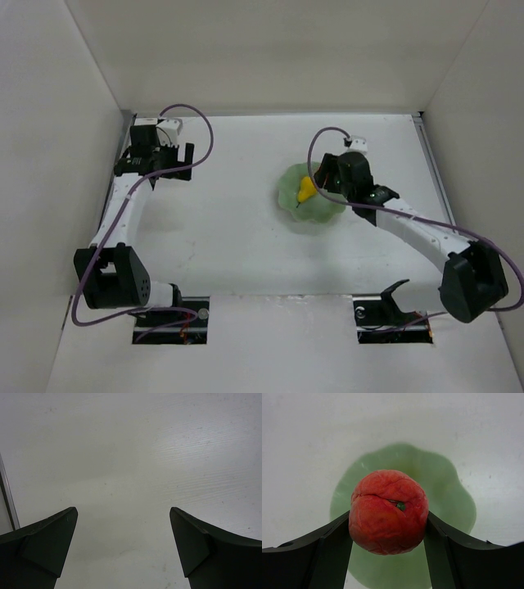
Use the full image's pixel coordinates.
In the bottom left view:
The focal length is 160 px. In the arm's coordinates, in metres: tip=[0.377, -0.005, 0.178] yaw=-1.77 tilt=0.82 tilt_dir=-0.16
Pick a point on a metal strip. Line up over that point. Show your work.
Metal strip: pixel (8, 497)
Spot straight below the gripper: (129, 496)
Offset right in the picture ≈ -0.255 m
Offset up in the picture ≈ 0.000 m
Picture right, in the arm's axes = (cos(yaw), sin(yaw)) = (cos(-1.77), sin(-1.77)) = (-0.198, -0.980)
Picture up, in the arm's axes = (-sin(yaw), cos(yaw)) = (0.980, -0.198)
Move = offset right · picture right + offset up · picture up = -0.255 · (-0.198, -0.980) + 0.000 · (0.980, -0.198) = (0.050, 0.250) m
Goal = tip + move = (0.377, -0.005) + (0.050, 0.250) = (0.427, 0.245) m
Length of the move = √(0.050² + 0.250²) = 0.255 m
Lined up already (within 0.02 m)? 0.255 ≥ 0.02, so no
